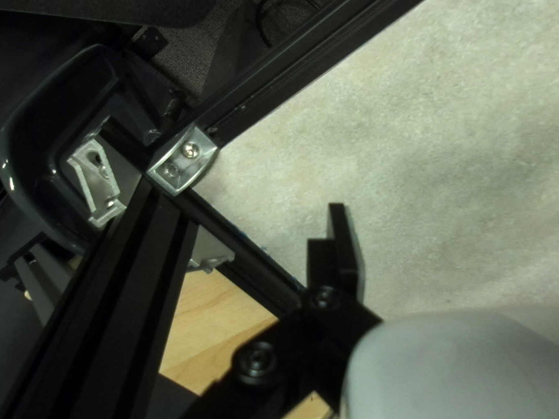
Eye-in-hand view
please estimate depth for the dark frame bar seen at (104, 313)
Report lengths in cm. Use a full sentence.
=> The range from the camera to the dark frame bar seen at (104, 313) is 16.3 cm.
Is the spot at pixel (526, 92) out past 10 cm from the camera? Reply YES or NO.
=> YES
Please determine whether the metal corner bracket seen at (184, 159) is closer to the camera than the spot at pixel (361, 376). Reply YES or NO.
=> NO
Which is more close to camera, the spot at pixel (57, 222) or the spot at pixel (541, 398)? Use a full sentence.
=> Comparing the spot at pixel (57, 222) and the spot at pixel (541, 398), the smaller distance from the camera belongs to the spot at pixel (541, 398).
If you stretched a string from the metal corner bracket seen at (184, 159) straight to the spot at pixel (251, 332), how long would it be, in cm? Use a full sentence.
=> Measured point to point, the metal corner bracket seen at (184, 159) and the spot at pixel (251, 332) are 15.9 cm apart.
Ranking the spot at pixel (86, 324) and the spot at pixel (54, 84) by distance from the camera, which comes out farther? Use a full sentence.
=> In terms of distance to the camera, between the spot at pixel (86, 324) and the spot at pixel (54, 84) the larger belongs to the spot at pixel (54, 84).
